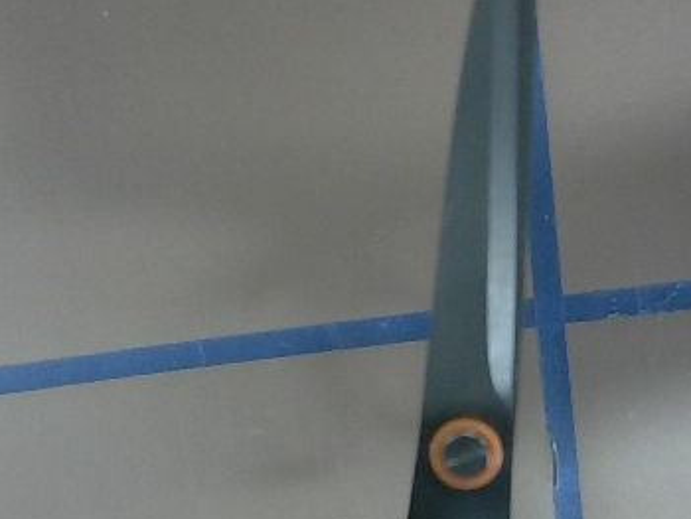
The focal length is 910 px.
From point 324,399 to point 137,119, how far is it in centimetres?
12.0

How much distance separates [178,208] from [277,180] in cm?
3.7

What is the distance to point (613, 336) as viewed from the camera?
326 millimetres

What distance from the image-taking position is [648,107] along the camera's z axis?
322 mm

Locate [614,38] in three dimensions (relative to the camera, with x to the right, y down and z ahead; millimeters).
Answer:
(94, -77, 319)

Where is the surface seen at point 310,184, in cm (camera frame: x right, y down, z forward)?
(-1.2, -2.7, 32.7)

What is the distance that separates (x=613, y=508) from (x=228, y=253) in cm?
16.9

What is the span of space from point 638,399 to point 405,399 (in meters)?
0.085

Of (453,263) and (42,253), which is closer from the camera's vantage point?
(453,263)

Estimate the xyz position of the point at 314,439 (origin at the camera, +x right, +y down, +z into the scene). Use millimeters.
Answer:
(-11, 65, 330)

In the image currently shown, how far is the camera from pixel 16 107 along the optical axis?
1.084ft

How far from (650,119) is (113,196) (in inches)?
7.59

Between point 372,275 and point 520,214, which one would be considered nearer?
point 520,214

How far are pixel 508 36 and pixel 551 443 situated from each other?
0.722ft

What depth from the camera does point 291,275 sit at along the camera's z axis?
0.328m

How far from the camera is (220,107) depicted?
12.87 inches

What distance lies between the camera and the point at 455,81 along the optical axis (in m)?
0.322

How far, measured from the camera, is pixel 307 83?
1.064ft

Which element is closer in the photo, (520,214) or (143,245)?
(520,214)

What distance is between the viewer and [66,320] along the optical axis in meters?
0.332

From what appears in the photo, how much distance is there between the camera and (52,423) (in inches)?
13.03
